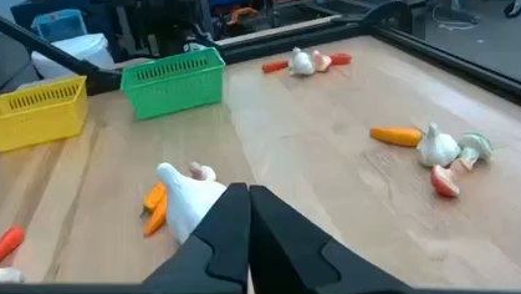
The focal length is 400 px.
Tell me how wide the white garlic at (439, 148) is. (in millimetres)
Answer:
31 millimetres
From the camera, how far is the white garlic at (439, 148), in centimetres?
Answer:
35.6 centimetres
